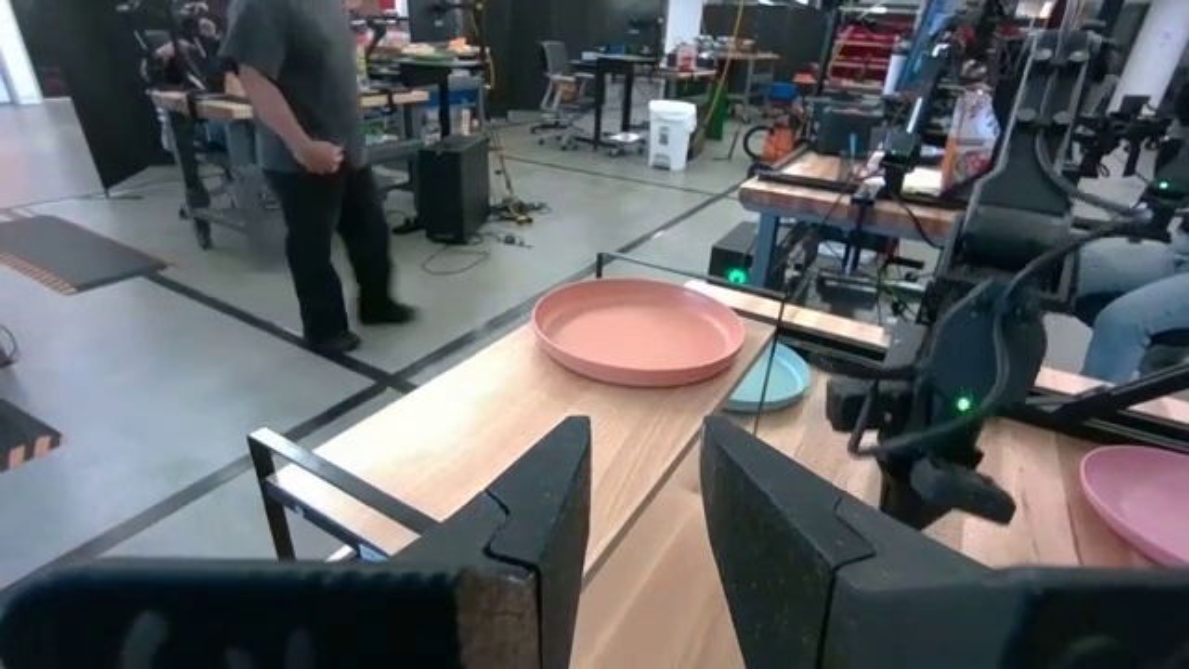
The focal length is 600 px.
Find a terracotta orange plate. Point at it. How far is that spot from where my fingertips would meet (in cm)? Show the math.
Where the fingertips would meet: at (654, 445), depth ≈ 11.0 cm
Terracotta orange plate: at (645, 335), depth ≈ 55.4 cm
Forward = object depth - fingertip depth = 55.4 - 11.0 = 44.4 cm
Right of the fingertips ≈ 3.3 cm
Down from the fingertips ≈ -2.3 cm
Straight-line distance = √(forward² + right² + down²) = √(44.4² + 3.3² + (-2.3)²) = 44.6 cm
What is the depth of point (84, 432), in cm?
199.2
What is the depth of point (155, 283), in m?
3.074
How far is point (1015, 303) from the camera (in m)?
0.359
